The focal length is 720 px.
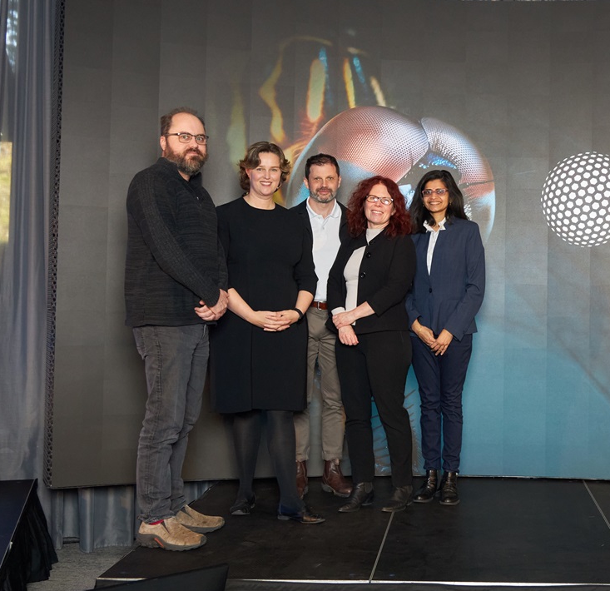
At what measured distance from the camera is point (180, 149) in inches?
102

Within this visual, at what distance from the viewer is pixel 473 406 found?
3.67 m

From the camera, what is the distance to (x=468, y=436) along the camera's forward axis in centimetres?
366

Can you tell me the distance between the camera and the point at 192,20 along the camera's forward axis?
3453 mm

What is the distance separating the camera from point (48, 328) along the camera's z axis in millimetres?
3368

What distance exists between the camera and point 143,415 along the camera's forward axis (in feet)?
11.1

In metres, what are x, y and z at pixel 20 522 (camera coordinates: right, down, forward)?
(-1.10, 0.88, 2.81)

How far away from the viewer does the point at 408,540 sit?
8.54 ft

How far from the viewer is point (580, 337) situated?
11.8ft

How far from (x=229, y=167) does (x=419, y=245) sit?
3.29 ft

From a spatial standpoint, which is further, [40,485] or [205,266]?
[40,485]

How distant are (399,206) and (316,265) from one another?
46 centimetres

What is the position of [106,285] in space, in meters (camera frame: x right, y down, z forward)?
(-0.91, -0.04, 3.33)

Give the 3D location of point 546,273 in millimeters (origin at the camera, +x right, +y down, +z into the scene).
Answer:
(1216, -111, 3634)

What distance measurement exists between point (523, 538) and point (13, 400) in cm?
229

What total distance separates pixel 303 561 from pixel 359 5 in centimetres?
267

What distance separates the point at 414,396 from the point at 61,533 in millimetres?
1854

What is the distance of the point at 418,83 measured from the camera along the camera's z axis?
145 inches

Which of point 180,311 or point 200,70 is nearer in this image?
point 180,311

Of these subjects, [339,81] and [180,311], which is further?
[339,81]

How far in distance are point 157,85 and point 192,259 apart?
1241mm
